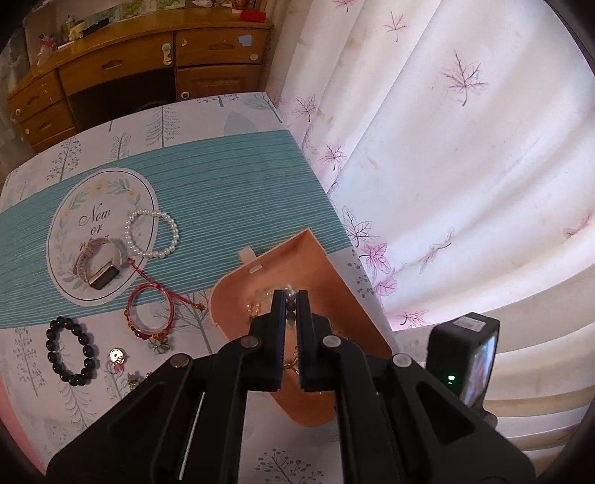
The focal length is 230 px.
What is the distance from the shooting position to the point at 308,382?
0.065 metres

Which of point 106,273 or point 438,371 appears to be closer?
point 438,371

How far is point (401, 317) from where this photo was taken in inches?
14.15

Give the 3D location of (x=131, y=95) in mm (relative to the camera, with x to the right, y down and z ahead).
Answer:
(-627, -539, 606)

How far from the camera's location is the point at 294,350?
22.2 centimetres

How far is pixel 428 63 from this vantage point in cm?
18.5

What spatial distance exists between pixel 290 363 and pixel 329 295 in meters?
0.087

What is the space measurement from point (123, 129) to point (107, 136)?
0.112 feet

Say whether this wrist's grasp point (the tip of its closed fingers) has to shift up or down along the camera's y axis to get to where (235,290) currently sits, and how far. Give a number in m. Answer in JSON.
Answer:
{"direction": "down", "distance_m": 0.025}

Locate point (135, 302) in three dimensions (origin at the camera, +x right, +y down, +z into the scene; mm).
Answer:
(-175, 77, 205)

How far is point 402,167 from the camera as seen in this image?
30.5 centimetres

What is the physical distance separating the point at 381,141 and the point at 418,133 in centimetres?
6.3

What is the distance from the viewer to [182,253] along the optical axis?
0.245 meters

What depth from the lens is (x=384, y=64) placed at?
30.1 cm

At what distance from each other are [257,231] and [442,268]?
257mm

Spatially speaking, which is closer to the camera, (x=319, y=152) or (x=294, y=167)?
(x=294, y=167)

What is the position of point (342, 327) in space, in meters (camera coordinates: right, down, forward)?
(0.060, 0.108, 0.244)

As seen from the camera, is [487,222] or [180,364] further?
[487,222]

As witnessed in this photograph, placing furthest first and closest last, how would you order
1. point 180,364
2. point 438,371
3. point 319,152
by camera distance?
point 319,152 > point 438,371 > point 180,364

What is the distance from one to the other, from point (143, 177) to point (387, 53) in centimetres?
44.9

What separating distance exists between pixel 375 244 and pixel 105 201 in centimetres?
49.9

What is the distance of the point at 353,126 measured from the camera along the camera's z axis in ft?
1.445

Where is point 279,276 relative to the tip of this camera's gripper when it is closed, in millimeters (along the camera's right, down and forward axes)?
(-13, 14, 126)

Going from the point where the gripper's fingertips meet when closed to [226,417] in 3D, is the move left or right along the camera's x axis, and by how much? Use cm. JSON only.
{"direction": "left", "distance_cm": 1.6}

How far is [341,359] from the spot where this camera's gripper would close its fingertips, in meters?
0.066

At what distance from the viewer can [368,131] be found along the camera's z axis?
0.328 meters

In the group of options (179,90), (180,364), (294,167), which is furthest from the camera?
(179,90)
